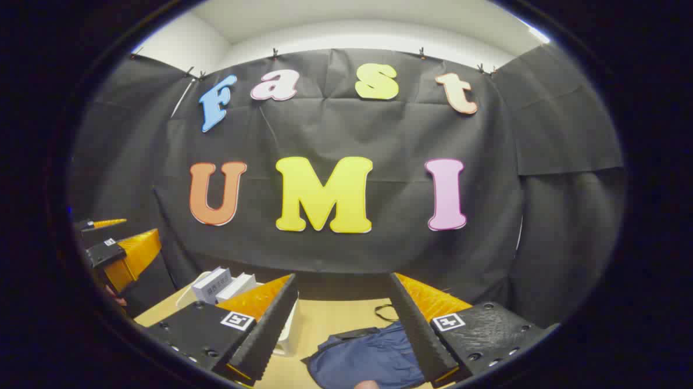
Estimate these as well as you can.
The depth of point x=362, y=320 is 536mm.
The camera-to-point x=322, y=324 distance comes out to 508mm.
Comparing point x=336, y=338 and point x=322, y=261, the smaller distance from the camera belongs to point x=336, y=338.
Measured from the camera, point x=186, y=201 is 613mm away.
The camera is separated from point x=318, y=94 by 686mm.
